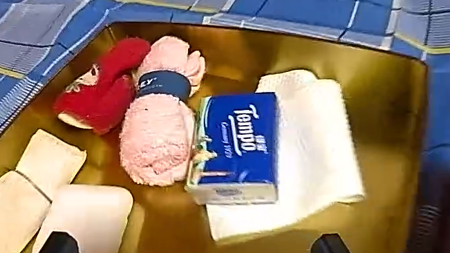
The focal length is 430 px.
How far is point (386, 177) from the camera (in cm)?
25.3
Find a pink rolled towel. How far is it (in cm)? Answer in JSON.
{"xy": [157, 135], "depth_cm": 27.0}
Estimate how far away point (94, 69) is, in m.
0.34
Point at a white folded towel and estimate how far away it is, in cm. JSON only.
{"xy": [313, 152], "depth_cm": 25.7}
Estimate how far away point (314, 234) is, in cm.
23.9
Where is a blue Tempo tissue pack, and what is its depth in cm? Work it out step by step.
Position in the image: (238, 146)
Edges: (197, 148), (277, 149)
Apparent size = √((277 - 197)² + (149 - 148)²) = 80 px
True size ≈ 4.8 cm
Distance from the camera = focal length × true size / apparent size = 430 × 4.8 / 80 = 25.8 cm
